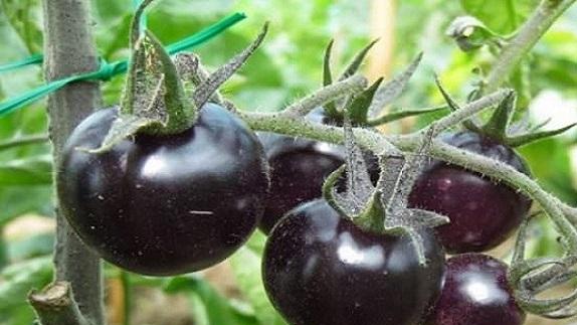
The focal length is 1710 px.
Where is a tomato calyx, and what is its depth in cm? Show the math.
Pixel: (382, 193)
Edges: (343, 165), (431, 227)
Size in pixels = √((431 − 343)² + (227 − 165)²) = 108 px
Actual size ≈ 2.4 cm
Depth = focal length × actual size / size in pixels = 1710 × 2.4 / 108 = 38.0 cm
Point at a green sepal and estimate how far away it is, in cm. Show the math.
Pixel: (157, 90)
Edges: (138, 39), (173, 133)
Size in pixels = √((173 − 138)² + (133 − 39)²) = 100 px
Actual size ≈ 2.1 cm
Depth = focal length × actual size / size in pixels = 1710 × 2.1 / 100 = 35.9 cm
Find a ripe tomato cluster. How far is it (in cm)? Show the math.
Pixel: (299, 224)
Edges: (61, 168), (508, 285)
Size in pixels = √((508 − 61)² + (285 − 168)²) = 462 px
Actual size ≈ 10.3 cm
Depth = focal length × actual size / size in pixels = 1710 × 10.3 / 462 = 38.1 cm
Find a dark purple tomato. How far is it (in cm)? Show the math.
Pixel: (165, 192)
Edges: (58, 198), (267, 186)
Size in pixels = √((267 − 58)² + (198 − 186)²) = 209 px
Actual size ≈ 4.5 cm
Depth = focal length × actual size / size in pixels = 1710 × 4.5 / 209 = 36.8 cm
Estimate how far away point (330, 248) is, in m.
0.380
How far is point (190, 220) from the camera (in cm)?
36.5
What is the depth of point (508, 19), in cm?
56.6
